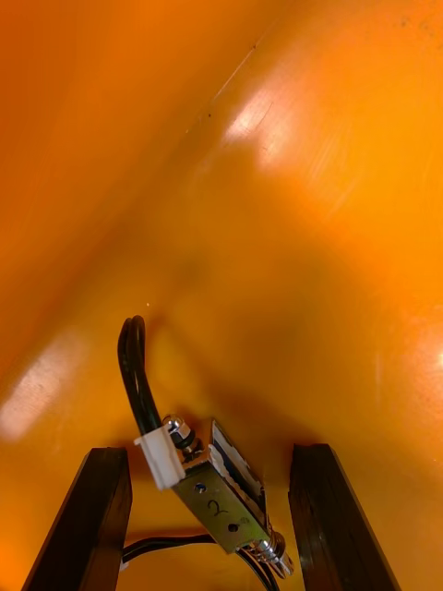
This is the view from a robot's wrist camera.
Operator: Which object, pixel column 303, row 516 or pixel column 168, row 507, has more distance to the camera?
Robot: pixel column 168, row 507
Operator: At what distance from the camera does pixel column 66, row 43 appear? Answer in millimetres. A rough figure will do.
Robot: 78
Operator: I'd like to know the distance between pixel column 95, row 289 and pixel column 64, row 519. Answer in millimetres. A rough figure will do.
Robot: 51
